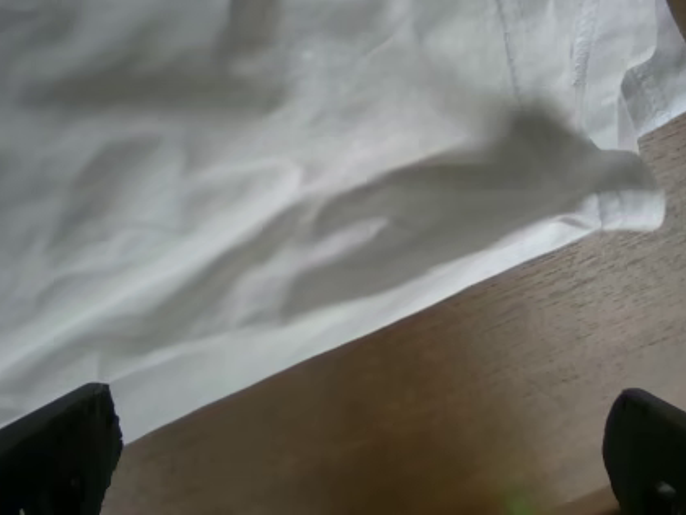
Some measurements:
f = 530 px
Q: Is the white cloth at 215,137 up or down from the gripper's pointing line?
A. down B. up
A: B
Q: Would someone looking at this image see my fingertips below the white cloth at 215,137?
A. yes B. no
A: A
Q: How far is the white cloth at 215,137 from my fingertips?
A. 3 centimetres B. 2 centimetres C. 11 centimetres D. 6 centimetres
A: C
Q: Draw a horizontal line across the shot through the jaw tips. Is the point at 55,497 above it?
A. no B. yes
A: A
